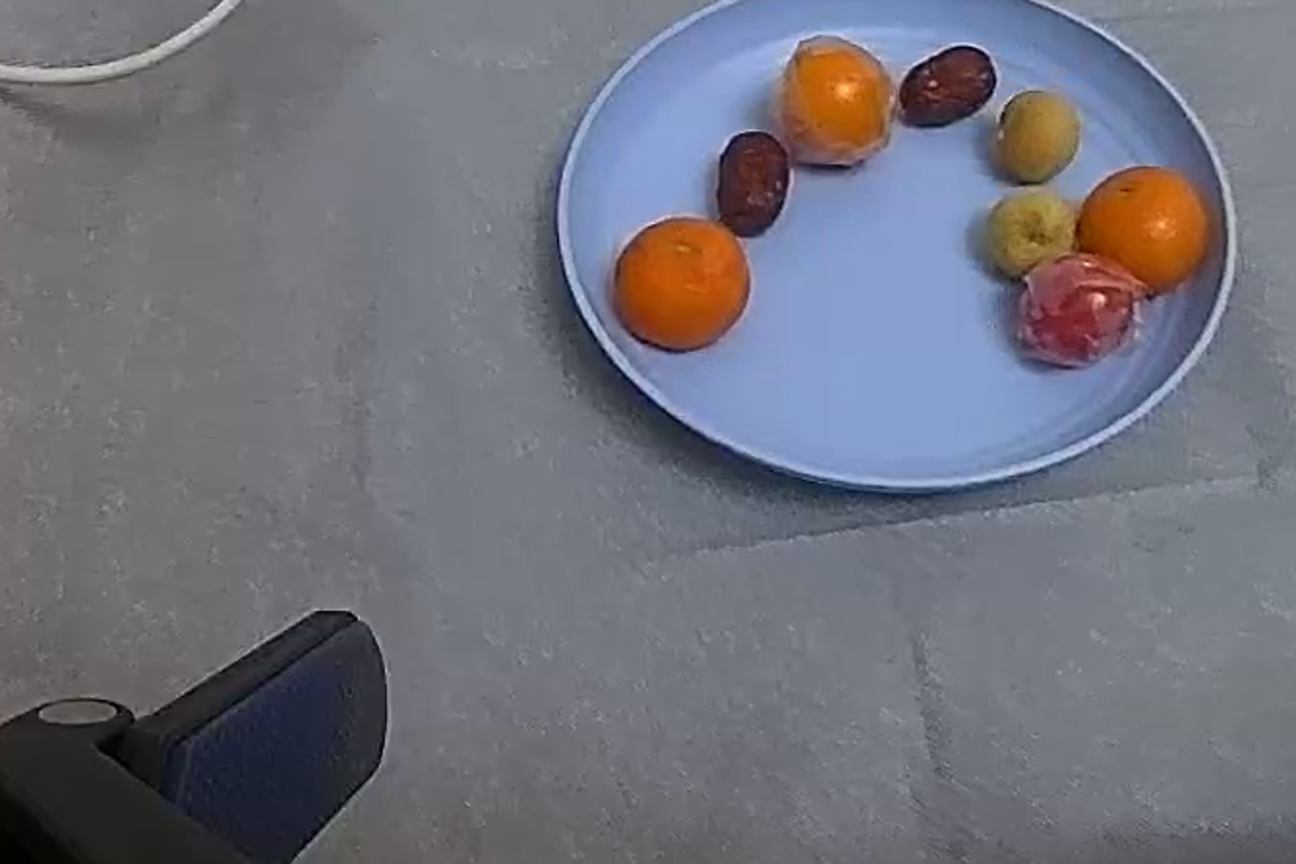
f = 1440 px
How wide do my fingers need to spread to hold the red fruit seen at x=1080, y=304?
3.3 cm
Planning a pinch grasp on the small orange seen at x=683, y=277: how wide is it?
3.7 cm
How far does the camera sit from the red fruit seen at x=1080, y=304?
39.4 cm
